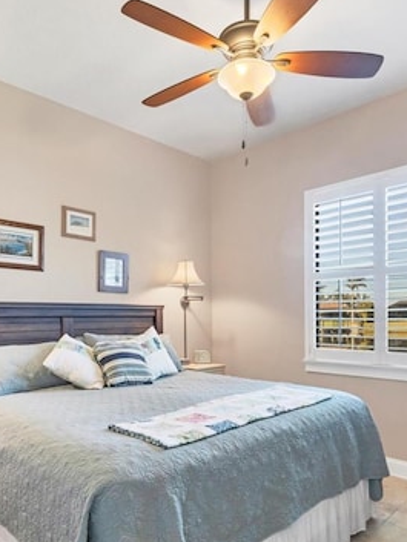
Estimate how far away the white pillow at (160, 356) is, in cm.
302.0
